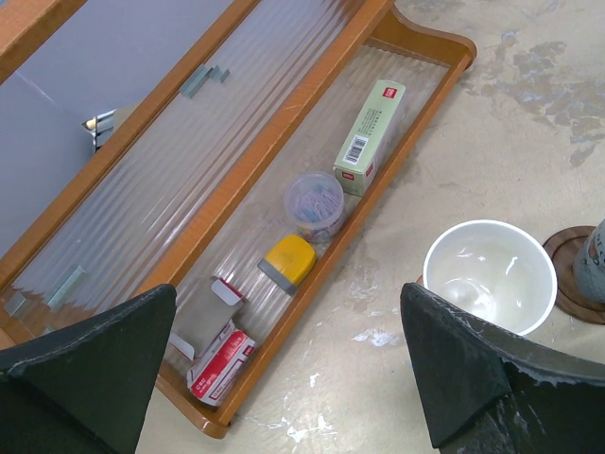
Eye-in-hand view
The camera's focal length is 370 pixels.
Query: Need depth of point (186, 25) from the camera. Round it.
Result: 52 centimetres
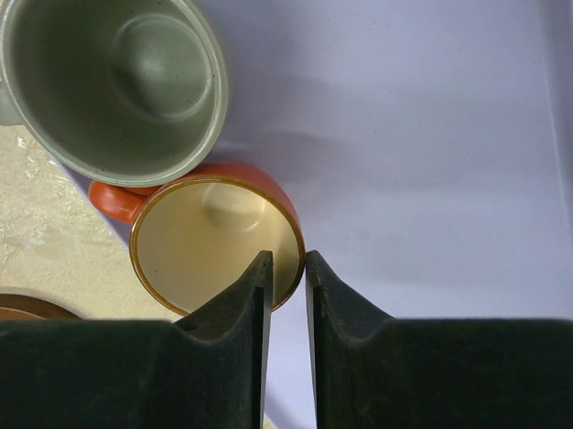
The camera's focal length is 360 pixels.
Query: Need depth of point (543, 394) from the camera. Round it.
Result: 3 centimetres
